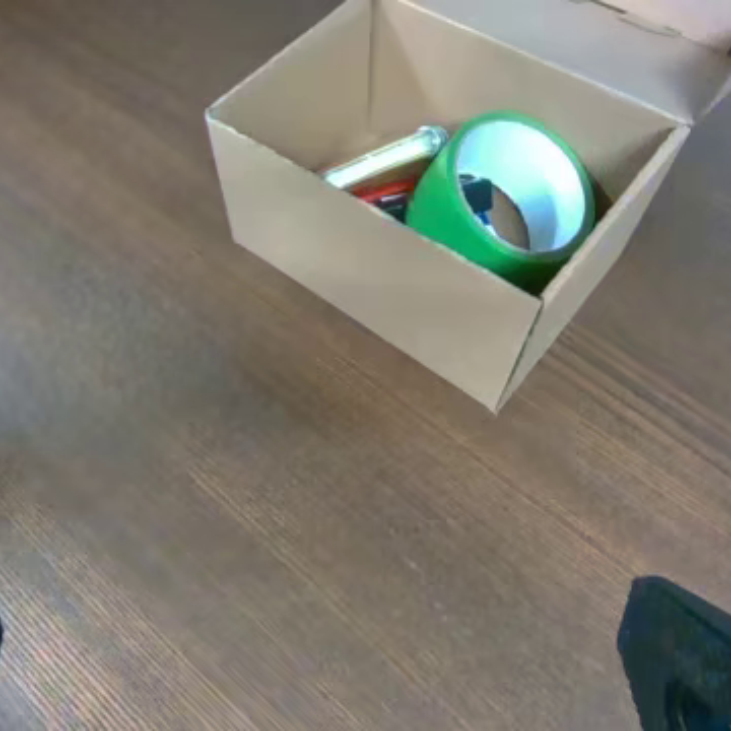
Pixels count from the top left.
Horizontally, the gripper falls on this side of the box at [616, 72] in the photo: left
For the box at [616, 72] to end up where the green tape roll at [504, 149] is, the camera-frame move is 5 cm left, 3 cm down and 3 cm forward.
